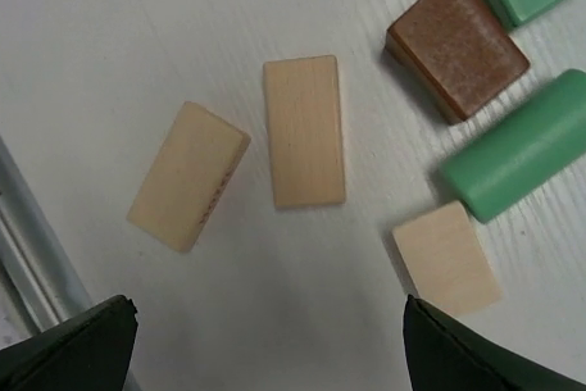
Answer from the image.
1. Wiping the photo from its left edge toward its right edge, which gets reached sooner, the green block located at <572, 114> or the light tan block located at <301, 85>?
the light tan block
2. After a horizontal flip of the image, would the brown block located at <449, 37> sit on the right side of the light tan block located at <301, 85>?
no
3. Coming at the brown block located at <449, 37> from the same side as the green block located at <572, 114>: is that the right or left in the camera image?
right
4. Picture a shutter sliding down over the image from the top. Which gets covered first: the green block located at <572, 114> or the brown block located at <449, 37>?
the brown block
